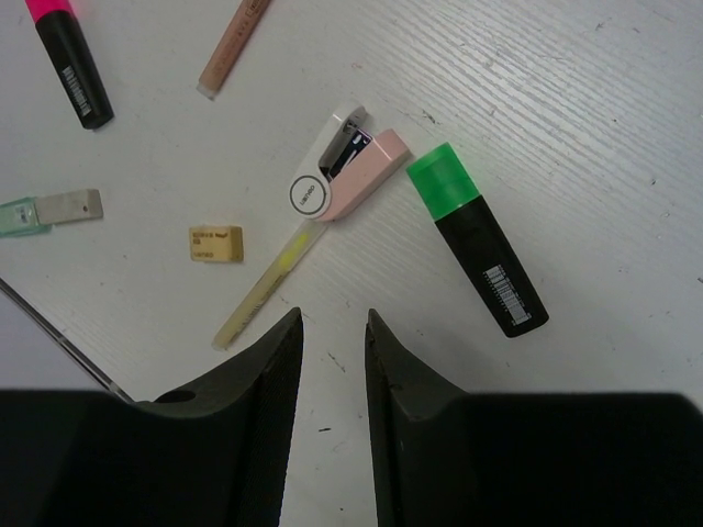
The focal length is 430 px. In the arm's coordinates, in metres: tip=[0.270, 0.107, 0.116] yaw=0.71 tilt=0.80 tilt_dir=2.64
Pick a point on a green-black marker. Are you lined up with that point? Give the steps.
Green-black marker: pixel (462, 216)
Going straight down, the gripper lands at: (402, 272)
Offset right in the picture ≈ 0.034 m
Offset up in the picture ≈ 0.033 m
Picture right, in the arm's axes = (cos(yaw), sin(yaw)) = (cos(0.71), sin(0.71)) = (0.758, 0.652)
Picture up, in the arm's axes = (-sin(yaw), cos(yaw)) = (-0.652, 0.758)
Move = offset right · picture right + offset up · picture up = 0.034 · (0.758, 0.652) + 0.033 · (-0.652, 0.758) = (0.004, 0.047) m
Goal = tip + move = (0.270, 0.107) + (0.004, 0.047) = (0.274, 0.154) m
Distance to move = √(0.004² + 0.047²) = 0.047 m
Lined up (within 0.02 m)? 0.047 ≥ 0.02, so no
